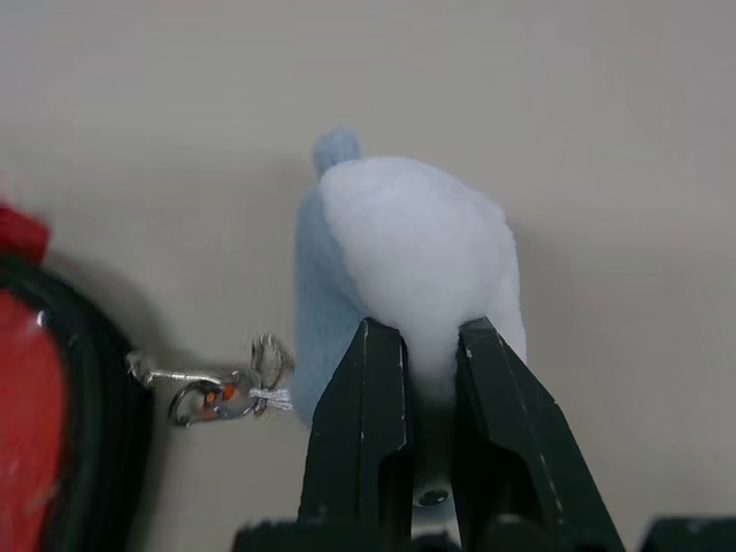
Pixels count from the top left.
From where this photo was taken, how far away is the little metal clasp @ (214,395)?
Somewhere near 5.4 inches.

What's the length of the vector from the point at (424,360) to the little metal clasp @ (214,395)?
The distance is about 3.4 inches.

Guess how far the point at (93,495) is from the lens.
The depth is 4.7 inches.

Where along the depth axis is the point at (73,497), counting from the camera?
I'd estimate 4.7 inches.

The point at (321,431) is less than 4 inches from camera, true? Yes or no?
yes

If I'm looking through this camera, how far away is the point at (359,297)?
3.3 inches, roughly.

